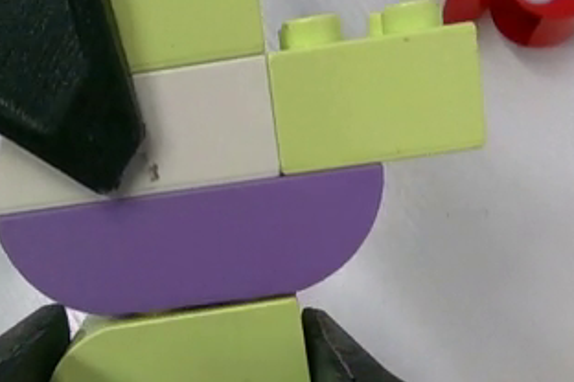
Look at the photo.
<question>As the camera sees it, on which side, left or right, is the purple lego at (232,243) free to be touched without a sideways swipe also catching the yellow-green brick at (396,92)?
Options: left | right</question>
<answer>left</answer>
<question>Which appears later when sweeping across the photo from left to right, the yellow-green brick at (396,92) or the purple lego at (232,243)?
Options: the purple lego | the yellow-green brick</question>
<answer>the yellow-green brick</answer>
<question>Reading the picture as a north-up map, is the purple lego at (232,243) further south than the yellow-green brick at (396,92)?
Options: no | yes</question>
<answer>yes</answer>
